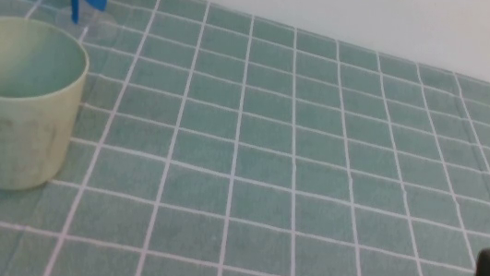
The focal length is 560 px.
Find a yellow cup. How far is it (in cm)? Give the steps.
Pixel: (43, 62)
Opposite edges: (44, 23), (44, 182)
Apparent span = 182 − 23 = 159 px
Physical span ≈ 9.6 cm
Distance = focal length × physical span ÷ apparent span = 560 × 9.6 ÷ 159 = 33.8 cm
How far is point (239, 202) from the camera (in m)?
0.39
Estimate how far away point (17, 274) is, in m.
0.30
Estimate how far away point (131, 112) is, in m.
0.42
